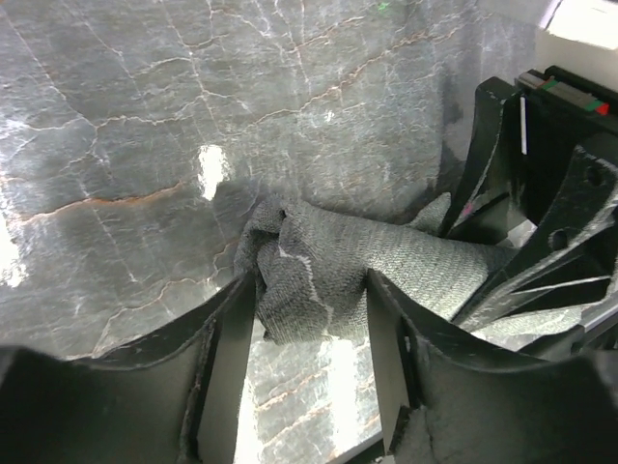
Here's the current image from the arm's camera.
What is the distance between the camera and the surface at [34, 66]? 0.118 m.
For the surface at [105, 95] and the surface at [294, 168], whose distance to the camera is larger? The surface at [294, 168].
Guess how far the surface at [198, 63] is from the lens. 0.143 m.
Distance of the surface at [379, 342] from camera < 0.067 m? Return a boolean. False
Range to the surface at [41, 294]? 0.133 m.
Give me the depth of the surface at [22, 72]. 0.117 m.
